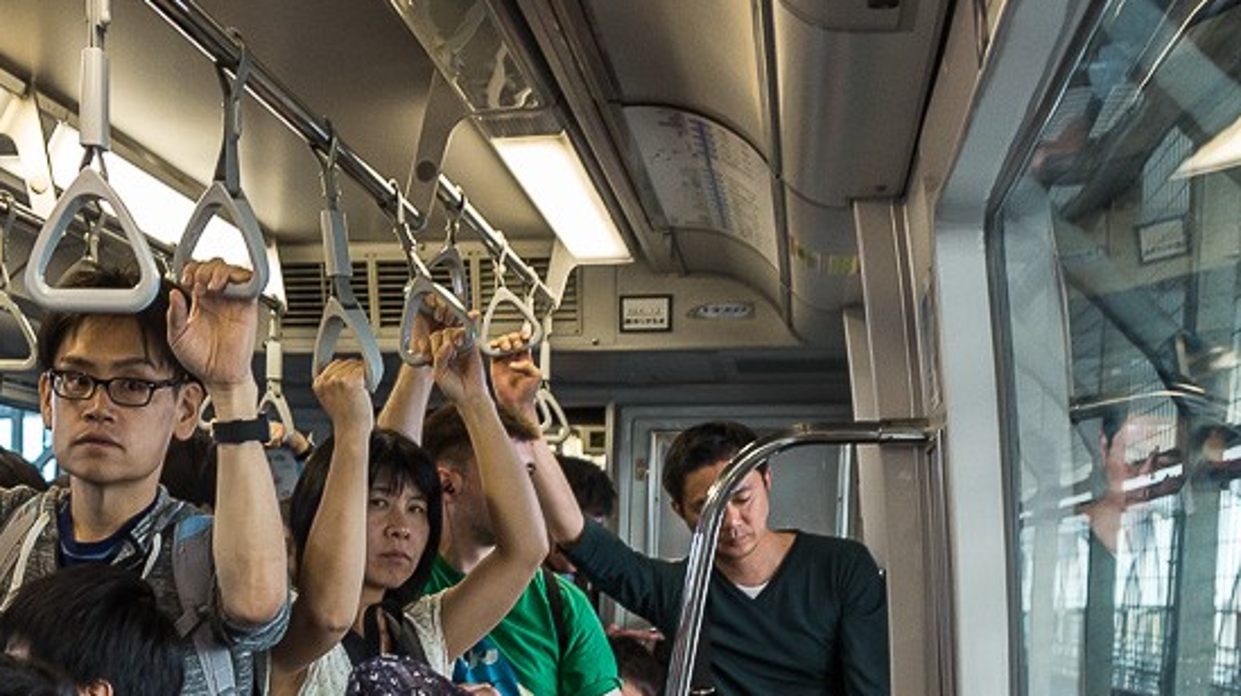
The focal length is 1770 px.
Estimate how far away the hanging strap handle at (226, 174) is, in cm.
243.0
